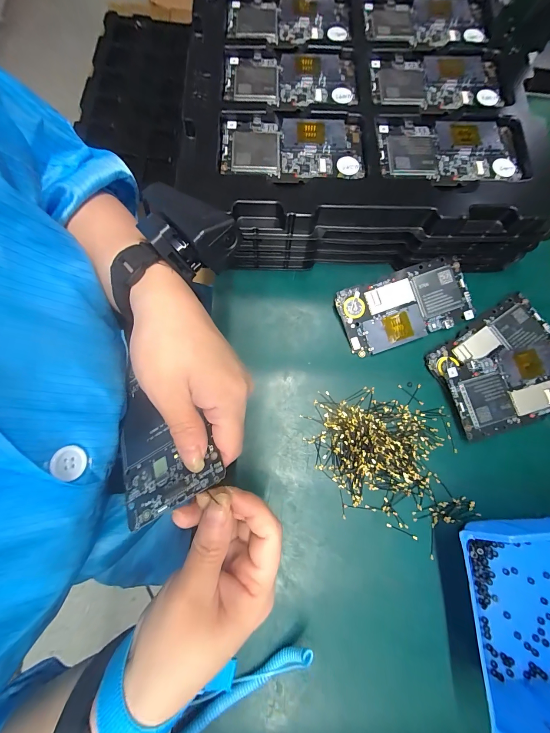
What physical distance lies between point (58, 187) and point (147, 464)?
20.1 cm

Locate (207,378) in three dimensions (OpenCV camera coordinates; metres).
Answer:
(-0.037, 0.007, 0.160)

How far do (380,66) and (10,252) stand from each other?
0.369 metres

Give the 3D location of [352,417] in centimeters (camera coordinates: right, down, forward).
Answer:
(6.9, 4.6, 26.2)

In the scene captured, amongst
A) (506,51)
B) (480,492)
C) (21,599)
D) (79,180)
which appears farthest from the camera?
(506,51)

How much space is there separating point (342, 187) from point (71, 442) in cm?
27.3

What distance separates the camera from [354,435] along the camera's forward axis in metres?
0.256

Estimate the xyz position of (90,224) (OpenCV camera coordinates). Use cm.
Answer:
(-13.4, -10.3, 21.3)

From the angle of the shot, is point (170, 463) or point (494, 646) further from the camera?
point (494, 646)

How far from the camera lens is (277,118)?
0.895 ft

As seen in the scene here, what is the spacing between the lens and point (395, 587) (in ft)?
0.768

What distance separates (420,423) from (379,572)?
0.418 feet

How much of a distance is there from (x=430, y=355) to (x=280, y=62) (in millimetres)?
323

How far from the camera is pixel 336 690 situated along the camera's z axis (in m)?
0.218

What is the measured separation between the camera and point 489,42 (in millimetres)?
294

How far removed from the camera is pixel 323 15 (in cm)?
30.4

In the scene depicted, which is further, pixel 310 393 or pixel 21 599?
pixel 310 393

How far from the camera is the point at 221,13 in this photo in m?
0.307

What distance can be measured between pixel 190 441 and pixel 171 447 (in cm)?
2.8

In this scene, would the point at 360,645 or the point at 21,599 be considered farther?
the point at 360,645

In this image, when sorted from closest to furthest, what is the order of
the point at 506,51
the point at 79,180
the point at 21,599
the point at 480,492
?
the point at 21,599 → the point at 79,180 → the point at 480,492 → the point at 506,51

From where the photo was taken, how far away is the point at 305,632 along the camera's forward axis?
22.4cm

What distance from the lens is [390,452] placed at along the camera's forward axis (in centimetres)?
25.3
